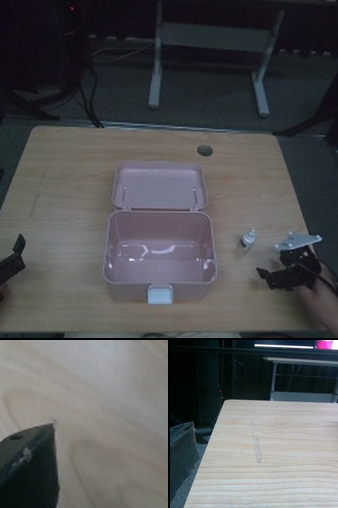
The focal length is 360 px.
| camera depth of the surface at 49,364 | 13.5 cm |
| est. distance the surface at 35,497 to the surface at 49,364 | 6.2 cm |
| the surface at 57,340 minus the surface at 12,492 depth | 6.2 cm |
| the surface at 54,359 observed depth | 13.6 cm |
